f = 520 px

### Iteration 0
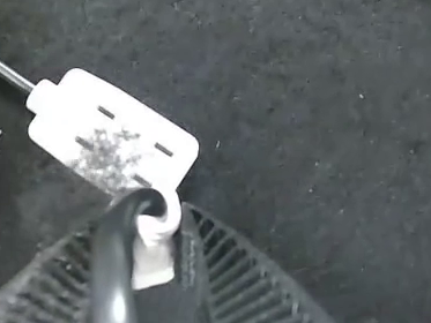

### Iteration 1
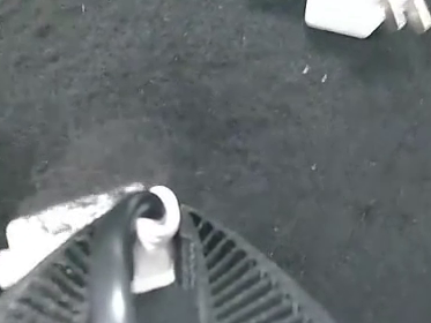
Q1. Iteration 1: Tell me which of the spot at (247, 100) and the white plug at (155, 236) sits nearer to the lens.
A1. The white plug at (155, 236)

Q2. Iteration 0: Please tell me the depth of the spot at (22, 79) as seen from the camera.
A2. 17.9 cm

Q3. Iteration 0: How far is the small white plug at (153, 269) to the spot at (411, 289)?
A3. 10.0 cm

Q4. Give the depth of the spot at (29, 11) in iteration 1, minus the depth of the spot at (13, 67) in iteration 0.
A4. 3.1 cm

